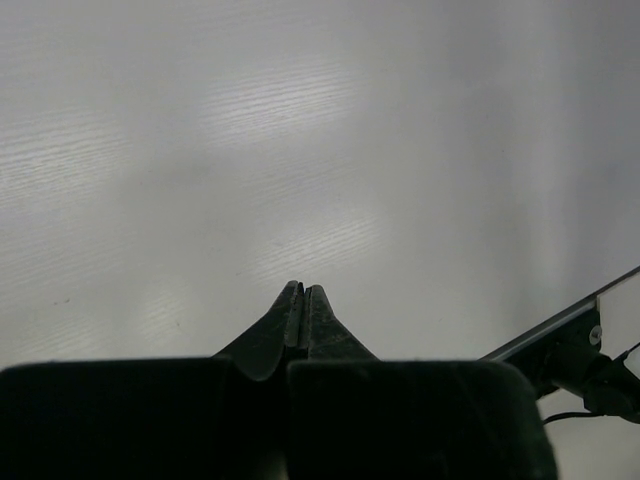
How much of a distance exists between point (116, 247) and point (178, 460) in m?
0.298

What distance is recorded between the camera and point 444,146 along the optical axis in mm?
401

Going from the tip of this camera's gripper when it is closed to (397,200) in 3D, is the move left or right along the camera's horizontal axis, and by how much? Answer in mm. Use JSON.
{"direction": "right", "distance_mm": 80}

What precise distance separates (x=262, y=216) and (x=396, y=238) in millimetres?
141

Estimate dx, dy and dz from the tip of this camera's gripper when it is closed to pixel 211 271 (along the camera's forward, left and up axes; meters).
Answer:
(0.174, 0.086, -0.005)

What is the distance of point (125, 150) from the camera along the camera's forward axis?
0.928 ft

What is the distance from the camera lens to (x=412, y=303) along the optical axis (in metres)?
0.418

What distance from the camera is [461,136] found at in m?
0.408

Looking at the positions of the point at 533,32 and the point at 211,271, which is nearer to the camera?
the point at 211,271

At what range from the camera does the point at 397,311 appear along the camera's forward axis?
41.2 cm

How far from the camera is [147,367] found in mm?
34

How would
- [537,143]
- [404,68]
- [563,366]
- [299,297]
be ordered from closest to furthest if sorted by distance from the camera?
[299,297]
[404,68]
[537,143]
[563,366]

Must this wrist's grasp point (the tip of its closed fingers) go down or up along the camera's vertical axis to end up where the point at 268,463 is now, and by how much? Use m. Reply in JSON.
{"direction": "down", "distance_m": 0.020}

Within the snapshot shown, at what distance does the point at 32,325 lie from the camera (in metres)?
0.277

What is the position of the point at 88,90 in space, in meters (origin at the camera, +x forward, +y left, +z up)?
(0.267, 0.162, 0.107)

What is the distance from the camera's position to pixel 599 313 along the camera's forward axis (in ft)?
1.830

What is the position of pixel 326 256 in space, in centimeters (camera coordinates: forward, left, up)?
(36.6, -0.3, -1.0)

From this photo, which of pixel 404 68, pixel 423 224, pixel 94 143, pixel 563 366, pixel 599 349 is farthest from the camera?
pixel 599 349

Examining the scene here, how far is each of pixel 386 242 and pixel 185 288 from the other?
0.194 meters

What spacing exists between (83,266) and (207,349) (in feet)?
0.385

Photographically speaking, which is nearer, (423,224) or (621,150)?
(423,224)

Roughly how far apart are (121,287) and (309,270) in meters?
0.156

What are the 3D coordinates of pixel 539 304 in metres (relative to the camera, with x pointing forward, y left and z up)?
(0.507, -0.283, -0.077)

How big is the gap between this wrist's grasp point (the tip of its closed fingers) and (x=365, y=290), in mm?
247

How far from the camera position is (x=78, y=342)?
0.291 m

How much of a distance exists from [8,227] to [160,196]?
99mm
